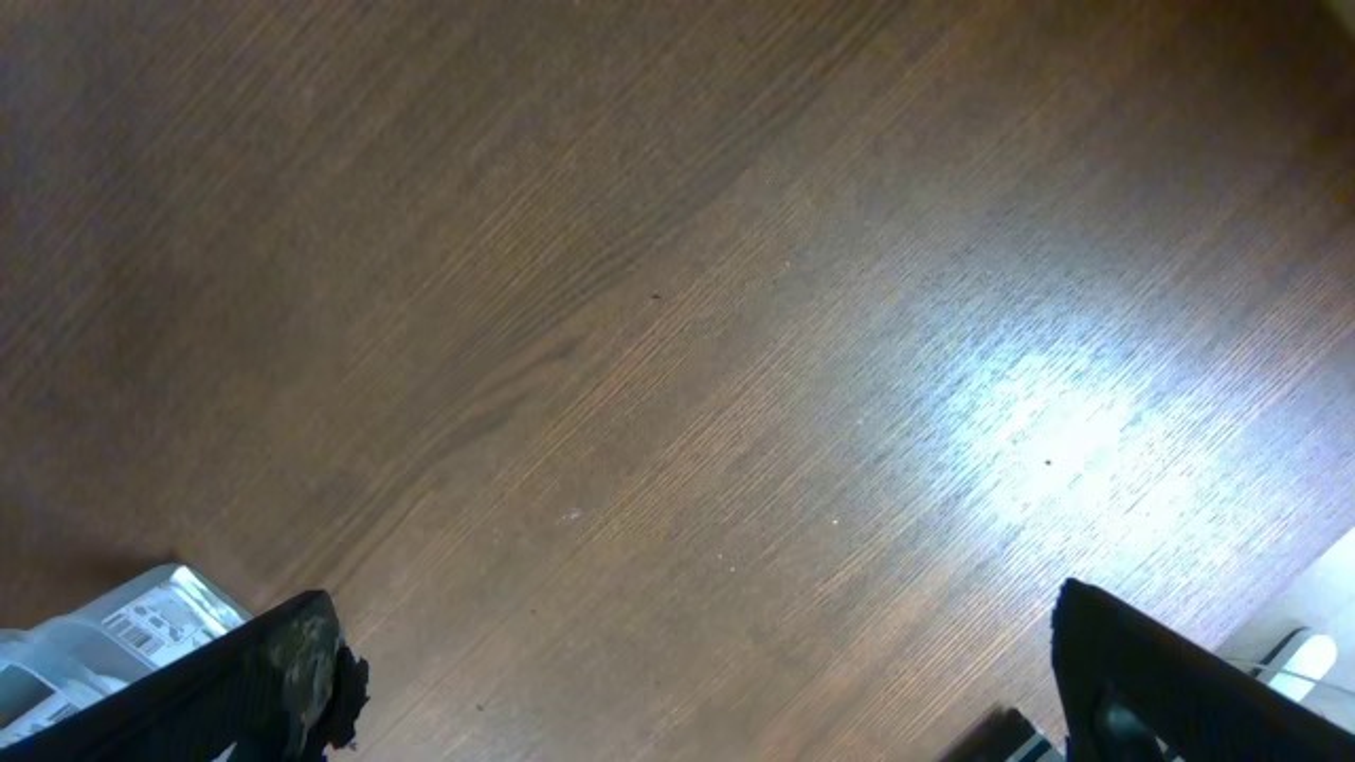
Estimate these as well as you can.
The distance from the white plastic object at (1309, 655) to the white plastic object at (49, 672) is 0.61m.
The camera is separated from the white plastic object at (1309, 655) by 0.39m.
